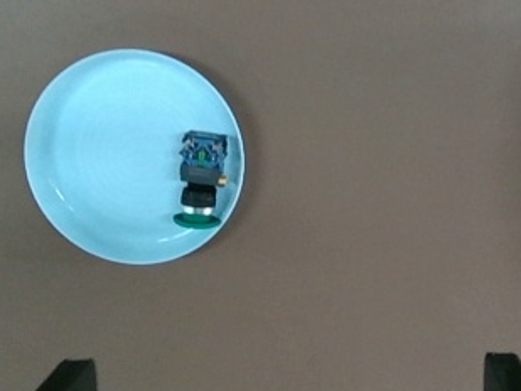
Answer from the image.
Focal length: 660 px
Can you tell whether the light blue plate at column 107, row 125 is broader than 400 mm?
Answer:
No
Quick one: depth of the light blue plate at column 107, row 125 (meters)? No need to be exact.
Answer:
Around 0.56 m.
